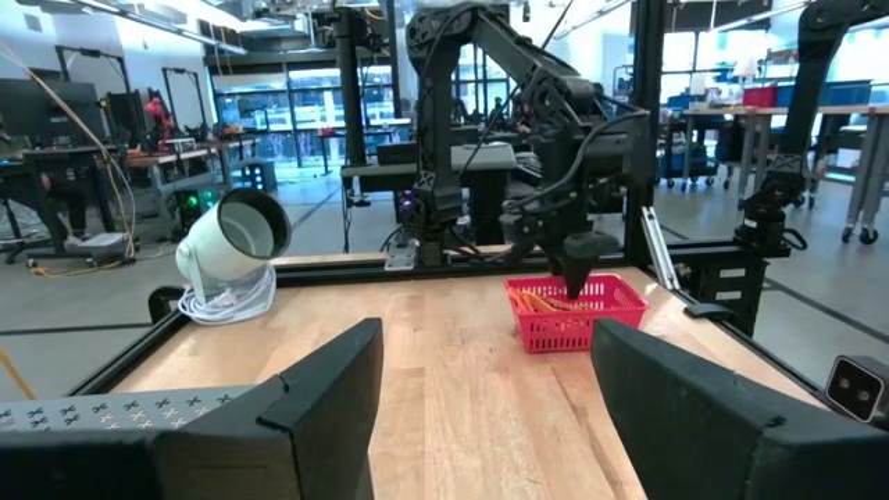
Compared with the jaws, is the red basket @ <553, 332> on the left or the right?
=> Pretty sure it's right.
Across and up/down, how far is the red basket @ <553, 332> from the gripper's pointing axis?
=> Move 11.2 centimetres right and 20.9 centimetres down.
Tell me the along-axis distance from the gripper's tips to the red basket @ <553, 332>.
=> 36.8 centimetres.
